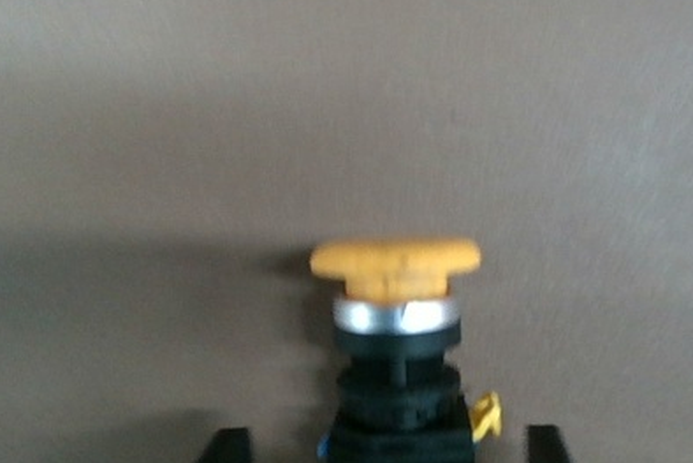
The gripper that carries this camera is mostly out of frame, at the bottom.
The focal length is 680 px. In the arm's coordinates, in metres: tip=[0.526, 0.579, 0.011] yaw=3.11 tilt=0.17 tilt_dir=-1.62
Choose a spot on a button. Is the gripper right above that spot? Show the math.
Button: pixel (398, 456)
Going straight down, the gripper lands at: (388, 453)
Error right in the image ≈ 0.004 m
Error up in the image ≈ 0.004 m
Image right, in the arm's axes = (cos(yaw), sin(yaw)) = (cos(3.11), sin(3.11)) = (-1.000, 0.032)
Image up, in the arm's axes = (-sin(yaw), cos(yaw)) = (-0.032, -1.000)
Move = error right · image right + error up · image up = 0.004 · (-1.000, 0.032) + 0.004 · (-0.032, -1.000) = (-0.004, -0.004) m
Goal = tip + move = (0.526, 0.579) + (-0.004, -0.004) = (0.522, 0.575) m
Distance to move = √((-0.004)² + (-0.004)²) = 0.006 m
Lined up (within 0.02 m)? 0.006 < 0.02, so yes
